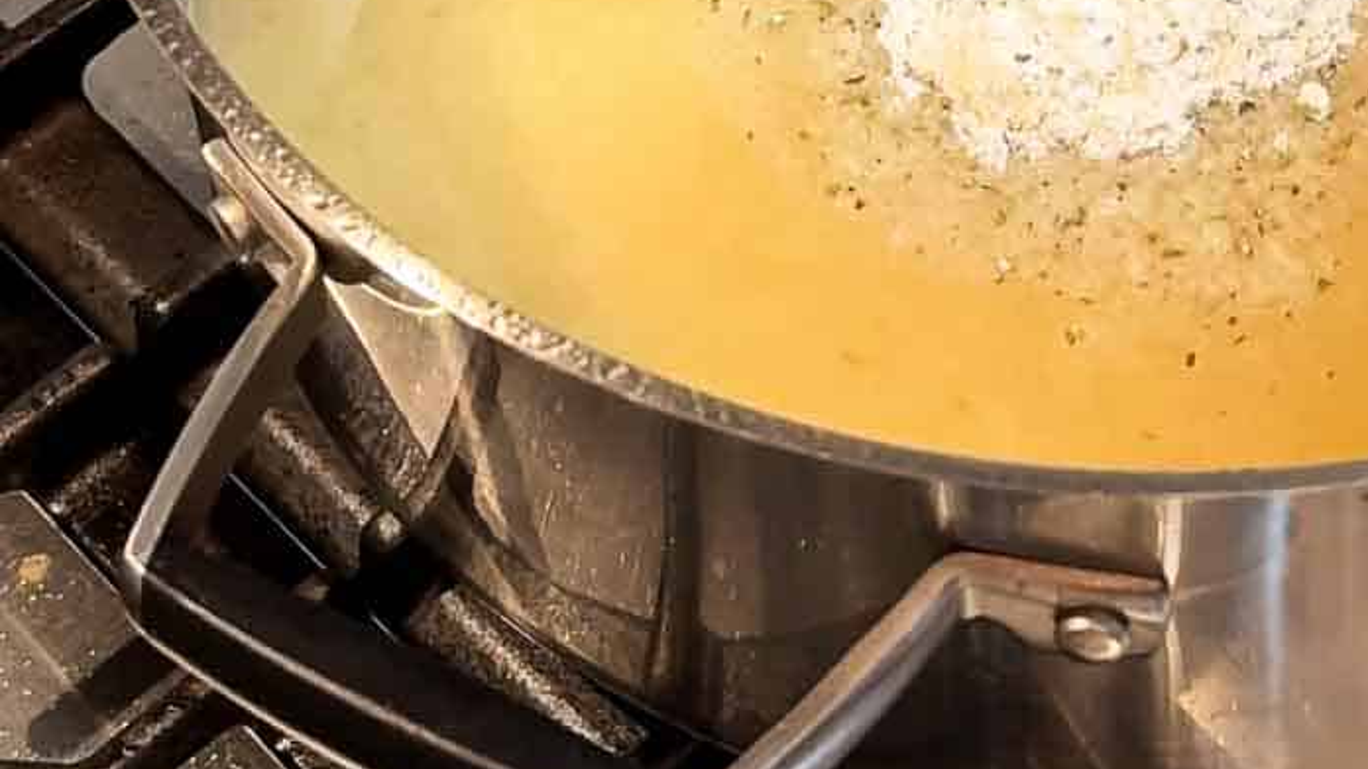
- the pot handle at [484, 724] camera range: 450 mm
